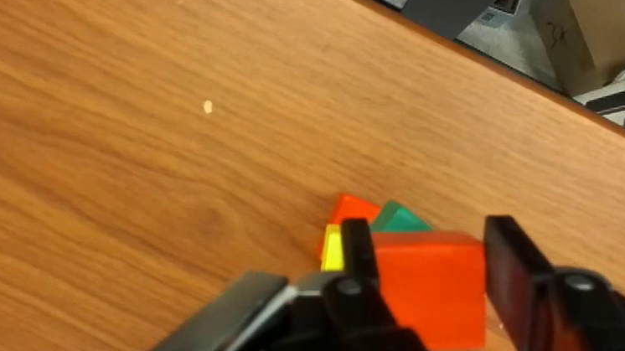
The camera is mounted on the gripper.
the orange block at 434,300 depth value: 16.5 cm
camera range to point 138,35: 29.2 cm
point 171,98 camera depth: 29.2 cm
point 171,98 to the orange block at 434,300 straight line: 17.6 cm
